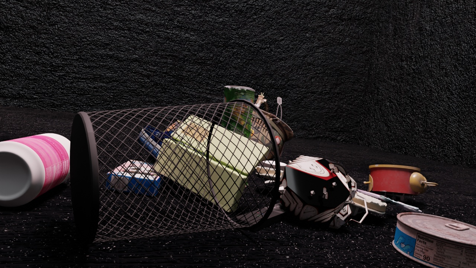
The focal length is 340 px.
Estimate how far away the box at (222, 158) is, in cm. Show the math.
Opposite edges: (162, 140), (245, 186)
Actual span ≈ 17.0 cm
Apparent span = √((245 − 162)² + (186 − 140)²) = 95 px
Depth = focal length × actual span ÷ apparent span = 340 × 17.0 ÷ 95 = 60.8 cm
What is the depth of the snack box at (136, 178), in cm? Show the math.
Opposite edges: (107, 173), (161, 180)
Actual span ≈ 10.5 cm
Apparent span = √((161 − 107)² + (180 − 173)²) = 54 px
Depth = focal length × actual span ÷ apparent span = 340 × 10.5 ÷ 54 = 66.1 cm
